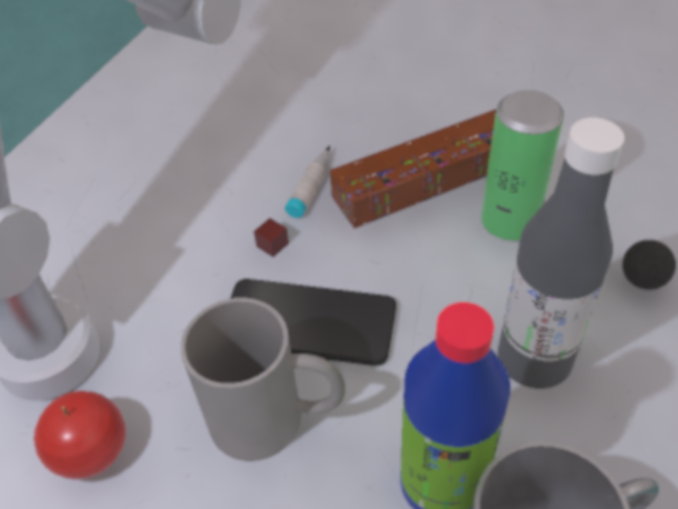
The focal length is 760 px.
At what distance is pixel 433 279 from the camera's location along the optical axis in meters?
0.660

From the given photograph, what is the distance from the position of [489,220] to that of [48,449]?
1.322ft

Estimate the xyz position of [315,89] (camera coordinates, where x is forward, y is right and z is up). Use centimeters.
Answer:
(84.1, -2.6, 18.4)

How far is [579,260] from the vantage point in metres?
0.473

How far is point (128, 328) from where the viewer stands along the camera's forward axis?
0.640m

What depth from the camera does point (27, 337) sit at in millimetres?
561

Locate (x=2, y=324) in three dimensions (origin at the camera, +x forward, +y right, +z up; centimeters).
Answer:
(54.6, -24.1, -5.0)

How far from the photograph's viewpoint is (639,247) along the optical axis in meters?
0.622

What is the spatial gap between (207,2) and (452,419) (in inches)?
15.67

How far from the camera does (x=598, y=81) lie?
0.829 m

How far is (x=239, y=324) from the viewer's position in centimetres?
54.2

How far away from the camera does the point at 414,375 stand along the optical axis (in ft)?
1.408

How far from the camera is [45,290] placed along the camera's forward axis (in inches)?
22.04

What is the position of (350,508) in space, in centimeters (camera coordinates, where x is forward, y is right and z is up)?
(53.1, 0.8, -17.8)
